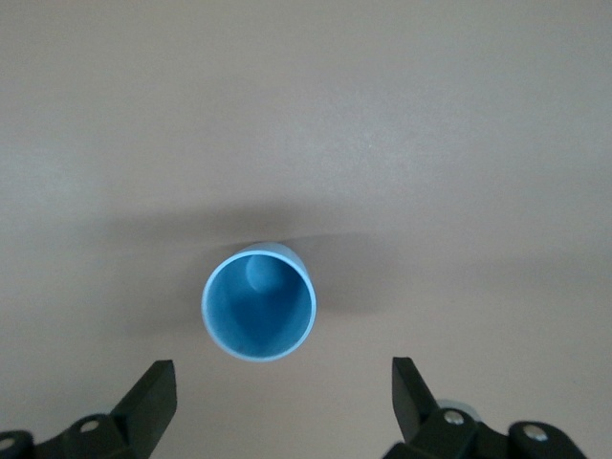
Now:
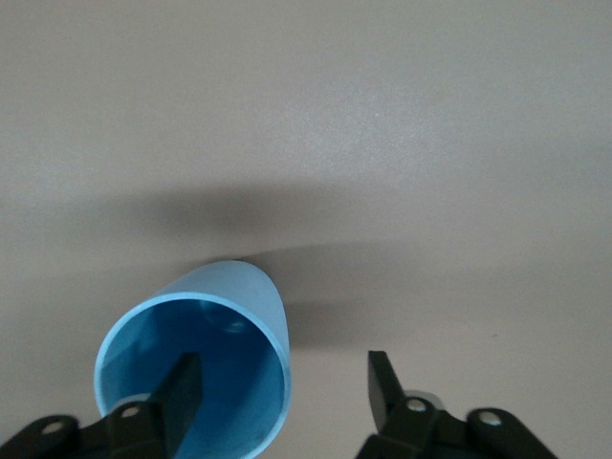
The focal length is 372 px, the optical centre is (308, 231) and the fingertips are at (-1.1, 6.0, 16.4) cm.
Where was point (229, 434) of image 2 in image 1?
[276, 341]
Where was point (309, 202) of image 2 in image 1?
[322, 206]
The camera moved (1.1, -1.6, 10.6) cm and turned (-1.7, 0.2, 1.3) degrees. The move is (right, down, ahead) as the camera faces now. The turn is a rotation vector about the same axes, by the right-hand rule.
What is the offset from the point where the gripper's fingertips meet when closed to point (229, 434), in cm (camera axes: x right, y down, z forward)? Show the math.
In image 1: (276, 341)
Lens distortion: small
With the camera's turn undone = (276, 341) rotated by (1.7, -0.2, -1.3) degrees = (277, 330)
Disparity in y = 330 - 434 = -104 px
Pixels from centre = 330 - 231 = 99 px
Depth = (focal length × move down - pixels from centre × move ahead) / disparity = (372 × (-1.6) - 99 × 10.6) / (-104) = (-595.2 - 1049.4) / (-104) = -1644.6 / (-104) = 15.8 cm
Right of the camera ≈ -3.4 cm
Down from the camera ≈ 8.8 cm
Offset = (right, down, depth) - fingertips = (-3.4, 8.8, 15.8) - (-1.1, 6.0, 16.4) = (-2.3, 2.8, -0.6) cm
Between the fingers? no
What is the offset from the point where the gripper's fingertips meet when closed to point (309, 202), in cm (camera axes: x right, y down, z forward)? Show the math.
In image 1: (322, 206)
Lens distortion: small, but the shift is too small to rely on once the turn is undone
Depth by eye ≈ 23.3 cm
Right of the camera = (x - centre x) × depth / focal length = (309 - 308) × 23.3 / 372 = 0.1 cm
Down from the camera = (y - centre y) × depth / focal length = (202 - 231) × 23.3 / 372 = -1.8 cm
Offset = (right, down, depth) - fingertips = (0.1, -1.8, 23.3) - (-1.1, 6.0, 16.4) = (1.2, -7.8, 6.9) cm
Between the fingers? no
